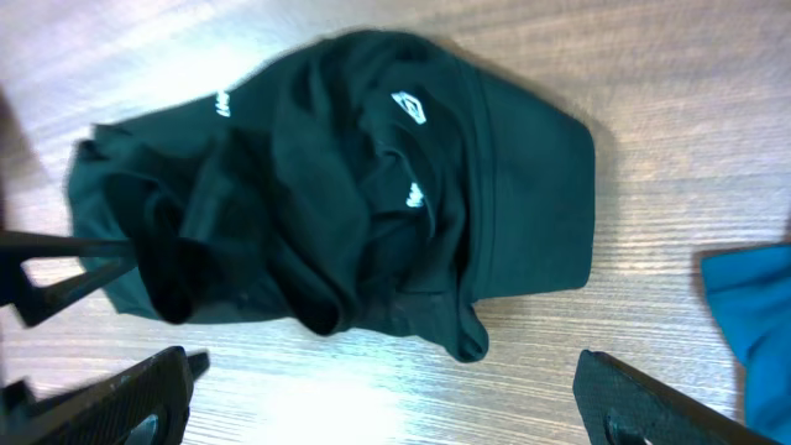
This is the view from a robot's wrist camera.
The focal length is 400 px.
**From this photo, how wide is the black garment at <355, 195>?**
7.4in

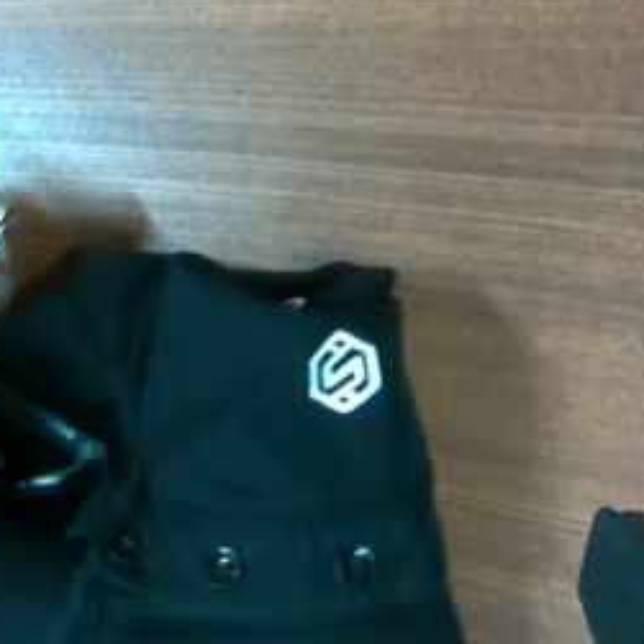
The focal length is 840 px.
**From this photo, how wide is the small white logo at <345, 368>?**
0.9in

